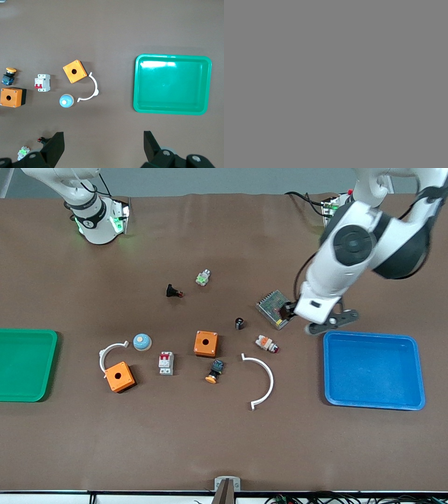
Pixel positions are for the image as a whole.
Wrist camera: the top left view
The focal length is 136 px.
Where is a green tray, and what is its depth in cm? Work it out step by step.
Pixel: (140, 105)
Edge pixels: (134, 82), (209, 86)
Span in the image = √((209 - 134)² + (86 - 82)²) = 75 px
Real span ≈ 33.2 cm
Depth = focal length · real span / span in the image = 136 · 33.2 / 75 = 60.2 cm
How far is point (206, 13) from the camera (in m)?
0.592
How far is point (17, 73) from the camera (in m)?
0.643
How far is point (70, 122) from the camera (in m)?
0.655
